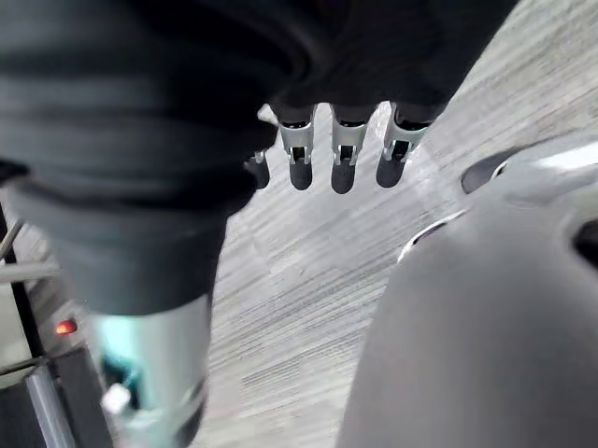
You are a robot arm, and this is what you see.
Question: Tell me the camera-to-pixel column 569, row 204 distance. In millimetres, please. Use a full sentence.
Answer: Pixel column 569, row 204 lies at roughly 144 mm from the camera.

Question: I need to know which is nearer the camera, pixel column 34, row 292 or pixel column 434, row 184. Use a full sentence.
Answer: In the comparison between pixel column 34, row 292 and pixel column 434, row 184, the closer to the camera is pixel column 434, row 184.

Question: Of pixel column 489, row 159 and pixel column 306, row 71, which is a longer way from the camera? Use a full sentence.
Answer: In terms of distance to the camera, between pixel column 489, row 159 and pixel column 306, row 71 the larger belongs to pixel column 489, row 159.

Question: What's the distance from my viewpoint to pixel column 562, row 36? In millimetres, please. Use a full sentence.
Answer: The distance from the camera to pixel column 562, row 36 is 403 mm.

